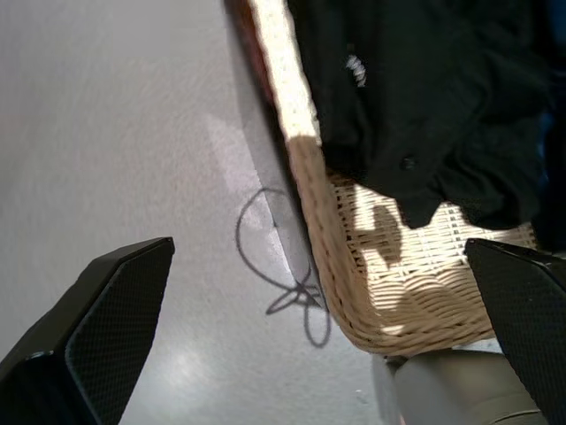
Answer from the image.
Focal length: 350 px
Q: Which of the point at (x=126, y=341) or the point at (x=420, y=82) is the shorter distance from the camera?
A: the point at (x=126, y=341)
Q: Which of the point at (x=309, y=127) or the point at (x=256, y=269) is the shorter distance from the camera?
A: the point at (x=309, y=127)
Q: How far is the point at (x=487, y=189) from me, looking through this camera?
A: about 9.1 in
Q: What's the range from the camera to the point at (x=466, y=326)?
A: about 8.0 in
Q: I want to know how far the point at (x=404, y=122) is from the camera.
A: about 8.1 in
